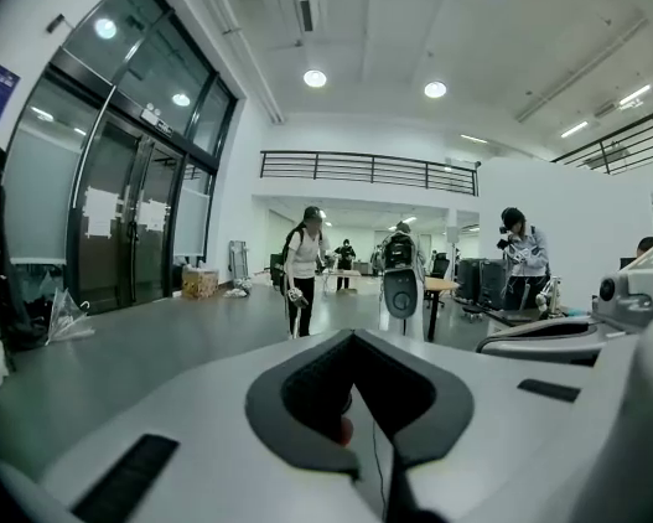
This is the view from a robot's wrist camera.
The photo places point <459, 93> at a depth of 3.13 metres.
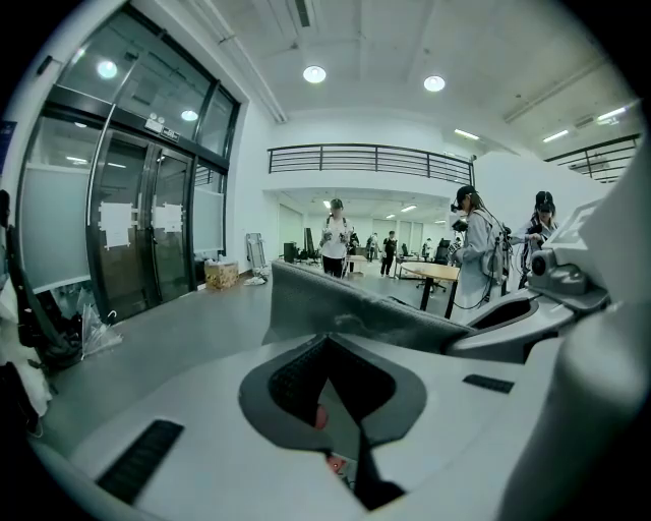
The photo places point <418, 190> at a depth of 3.36 metres.
